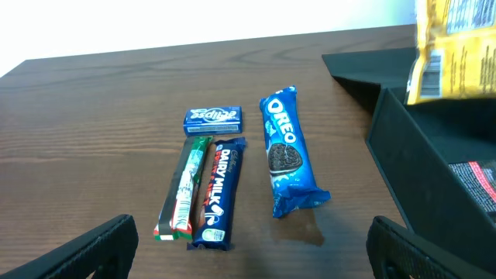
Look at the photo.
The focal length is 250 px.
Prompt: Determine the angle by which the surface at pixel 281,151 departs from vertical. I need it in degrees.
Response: 75°

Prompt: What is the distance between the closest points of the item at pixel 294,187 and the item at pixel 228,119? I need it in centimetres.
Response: 3 cm

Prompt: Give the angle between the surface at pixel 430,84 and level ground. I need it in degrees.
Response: 66°

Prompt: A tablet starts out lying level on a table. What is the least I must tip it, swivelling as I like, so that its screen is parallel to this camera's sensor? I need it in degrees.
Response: 47°

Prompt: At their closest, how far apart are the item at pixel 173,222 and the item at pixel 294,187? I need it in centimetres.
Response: 7 cm

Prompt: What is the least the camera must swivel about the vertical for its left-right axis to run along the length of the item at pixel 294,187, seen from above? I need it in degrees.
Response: 86°

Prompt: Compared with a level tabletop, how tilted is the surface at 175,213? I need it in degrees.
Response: 11°

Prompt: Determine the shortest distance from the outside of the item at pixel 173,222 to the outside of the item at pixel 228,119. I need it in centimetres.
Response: 2 cm

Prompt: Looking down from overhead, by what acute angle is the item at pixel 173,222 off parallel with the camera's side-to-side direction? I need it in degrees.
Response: 86°

